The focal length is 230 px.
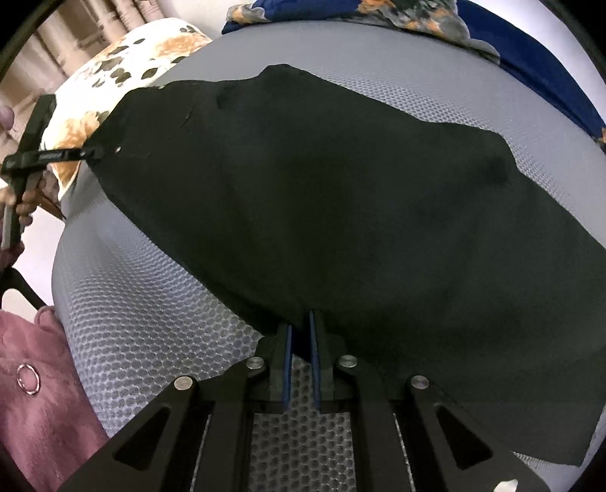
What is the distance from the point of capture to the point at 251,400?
0.063 metres

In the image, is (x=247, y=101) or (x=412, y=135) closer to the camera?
(x=412, y=135)

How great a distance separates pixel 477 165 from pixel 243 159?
18.5 centimetres

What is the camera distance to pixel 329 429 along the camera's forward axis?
101mm

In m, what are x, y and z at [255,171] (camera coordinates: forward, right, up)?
(0.164, -0.034, 0.064)

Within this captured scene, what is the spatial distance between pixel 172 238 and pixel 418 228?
0.588ft

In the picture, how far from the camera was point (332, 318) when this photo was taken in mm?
122

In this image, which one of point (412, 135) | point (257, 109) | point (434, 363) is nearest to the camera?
point (434, 363)

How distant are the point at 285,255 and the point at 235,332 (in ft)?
0.181

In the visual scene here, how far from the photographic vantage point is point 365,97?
0.177 metres

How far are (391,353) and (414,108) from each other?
0.212m

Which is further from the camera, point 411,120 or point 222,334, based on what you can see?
point 411,120

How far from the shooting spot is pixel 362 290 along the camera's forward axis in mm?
125

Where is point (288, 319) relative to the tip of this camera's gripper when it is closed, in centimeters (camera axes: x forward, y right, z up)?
(-0.6, -0.8, 0.3)

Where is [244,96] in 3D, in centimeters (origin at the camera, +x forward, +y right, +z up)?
(20.0, -6.0, 17.1)

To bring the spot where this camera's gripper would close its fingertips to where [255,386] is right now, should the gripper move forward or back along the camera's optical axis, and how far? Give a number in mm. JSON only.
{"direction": "back", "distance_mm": 60}

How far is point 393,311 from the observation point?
11.8cm

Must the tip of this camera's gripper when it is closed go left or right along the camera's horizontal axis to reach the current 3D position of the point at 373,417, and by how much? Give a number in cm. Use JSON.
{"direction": "right", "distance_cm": 1.9}

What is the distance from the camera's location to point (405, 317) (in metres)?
0.116

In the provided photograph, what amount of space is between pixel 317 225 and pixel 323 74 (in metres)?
0.209

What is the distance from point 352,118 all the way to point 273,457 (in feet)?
0.807

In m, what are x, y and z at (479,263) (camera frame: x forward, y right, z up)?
(0.116, 0.112, -0.004)

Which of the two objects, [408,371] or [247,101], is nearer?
[408,371]

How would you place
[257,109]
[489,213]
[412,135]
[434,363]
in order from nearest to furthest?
[434,363], [489,213], [412,135], [257,109]

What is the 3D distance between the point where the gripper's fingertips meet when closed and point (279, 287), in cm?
2.4

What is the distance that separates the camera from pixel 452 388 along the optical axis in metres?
0.095

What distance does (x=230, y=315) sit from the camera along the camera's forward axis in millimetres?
135
